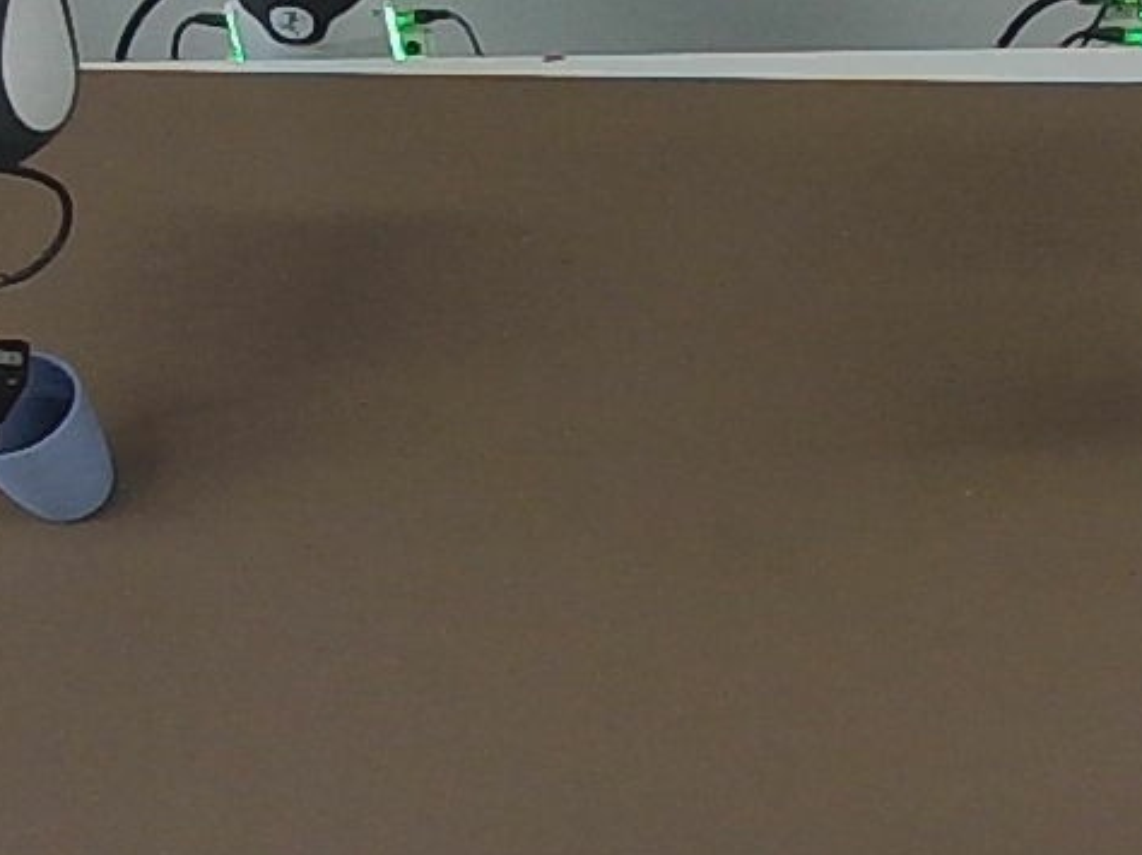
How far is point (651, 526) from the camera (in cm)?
99.5
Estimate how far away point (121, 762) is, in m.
0.895
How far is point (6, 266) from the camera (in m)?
1.111
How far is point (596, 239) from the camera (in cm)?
113.7
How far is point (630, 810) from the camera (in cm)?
88.4
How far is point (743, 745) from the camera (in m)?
0.907
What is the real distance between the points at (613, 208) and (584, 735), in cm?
43.2
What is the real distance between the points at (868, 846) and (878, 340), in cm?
37.1
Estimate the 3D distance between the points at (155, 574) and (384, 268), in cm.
28.1
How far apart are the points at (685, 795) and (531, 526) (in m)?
0.212
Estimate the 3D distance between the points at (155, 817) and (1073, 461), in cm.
62.9
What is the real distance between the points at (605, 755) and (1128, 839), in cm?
31.6
